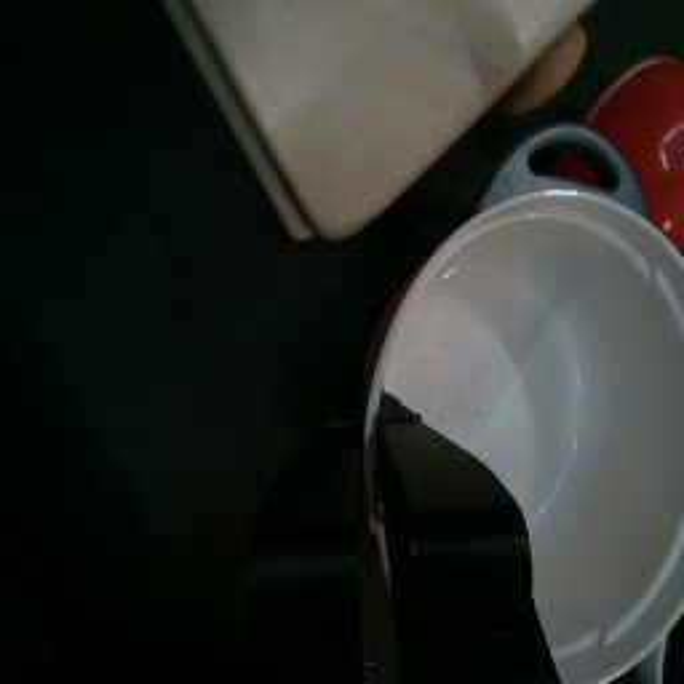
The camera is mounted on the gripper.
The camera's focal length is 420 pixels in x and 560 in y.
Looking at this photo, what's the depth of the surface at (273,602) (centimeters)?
7.1

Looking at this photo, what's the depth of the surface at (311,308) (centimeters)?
15.7

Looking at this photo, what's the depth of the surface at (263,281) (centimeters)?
15.3

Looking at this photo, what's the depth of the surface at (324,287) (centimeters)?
15.6

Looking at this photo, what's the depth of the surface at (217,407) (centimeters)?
15.6

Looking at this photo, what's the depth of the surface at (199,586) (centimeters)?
16.5

